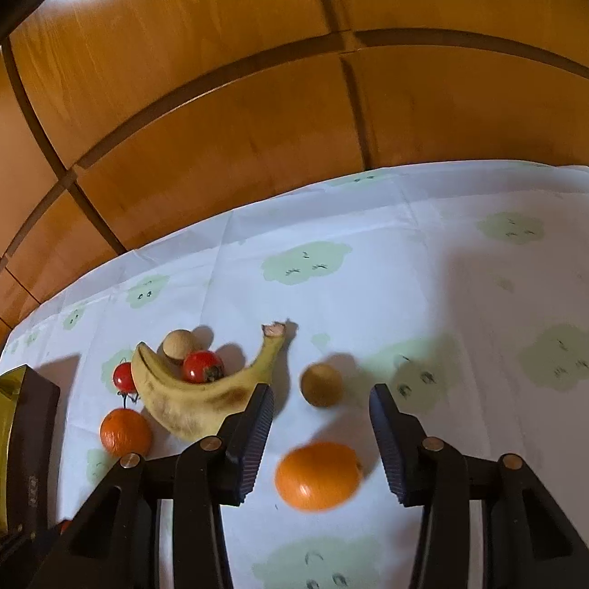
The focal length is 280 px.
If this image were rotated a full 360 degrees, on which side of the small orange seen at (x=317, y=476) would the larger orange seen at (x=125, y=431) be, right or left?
left

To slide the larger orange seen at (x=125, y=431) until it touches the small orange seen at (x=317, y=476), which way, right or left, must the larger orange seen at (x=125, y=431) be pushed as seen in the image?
right

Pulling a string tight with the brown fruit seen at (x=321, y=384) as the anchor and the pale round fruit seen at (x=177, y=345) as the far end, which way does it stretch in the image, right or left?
left

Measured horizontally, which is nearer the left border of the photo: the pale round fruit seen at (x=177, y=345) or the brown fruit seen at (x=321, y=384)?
the pale round fruit

